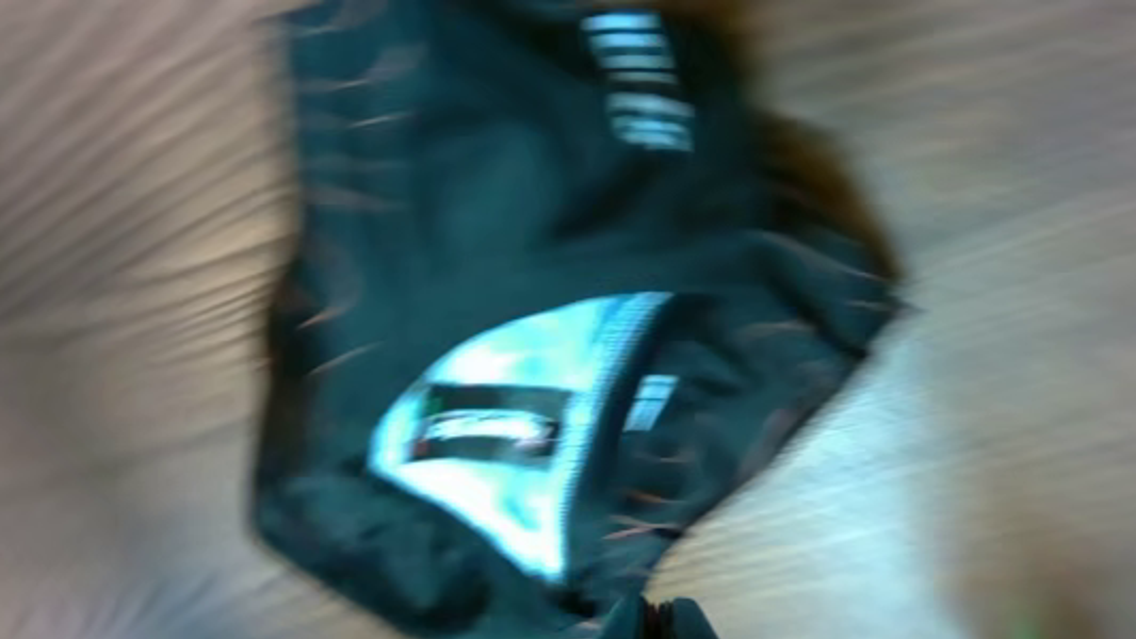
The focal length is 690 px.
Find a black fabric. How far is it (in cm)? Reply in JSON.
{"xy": [493, 214], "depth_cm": 19.5}
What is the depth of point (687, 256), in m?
0.198
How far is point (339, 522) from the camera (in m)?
0.285
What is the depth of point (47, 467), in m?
0.333
